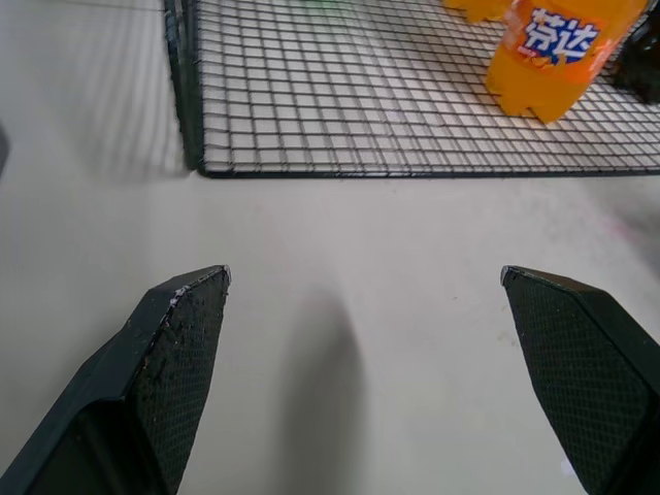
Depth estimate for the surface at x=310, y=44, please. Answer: About 25.4 cm.
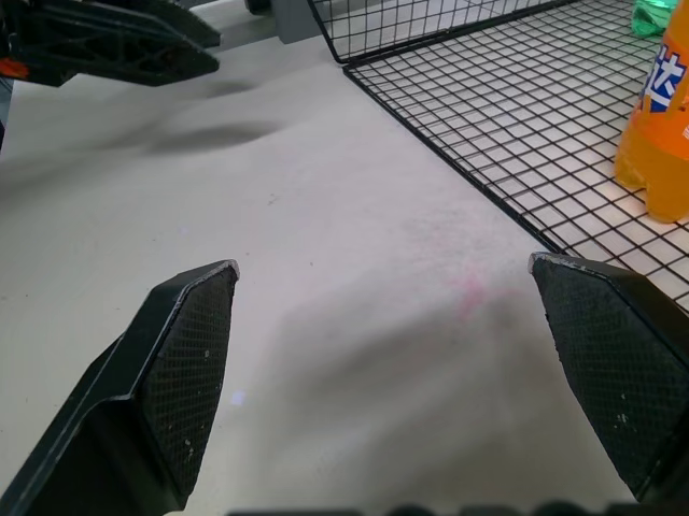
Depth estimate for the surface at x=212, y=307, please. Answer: About 8.5 cm.
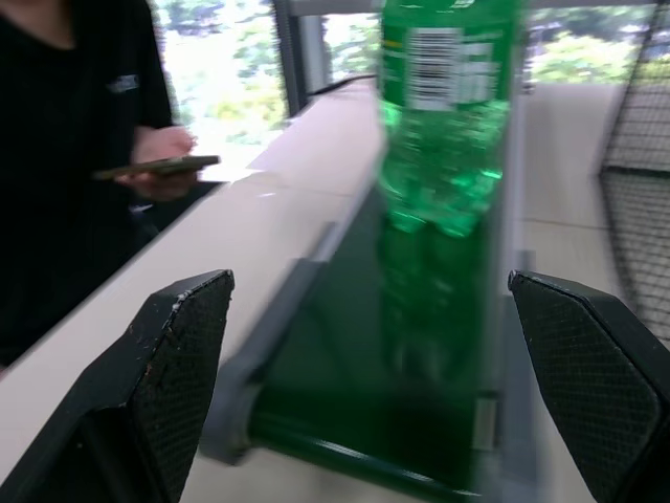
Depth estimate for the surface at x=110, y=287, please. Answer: About 33.1 cm.
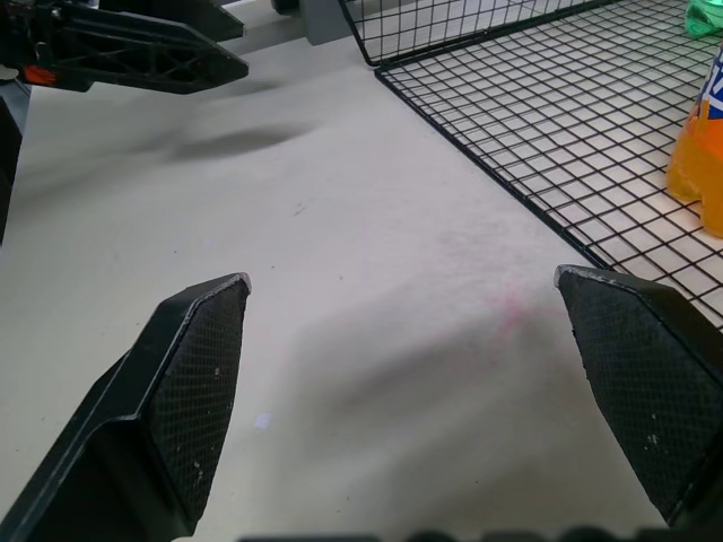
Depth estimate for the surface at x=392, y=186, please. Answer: About 21.3 cm.
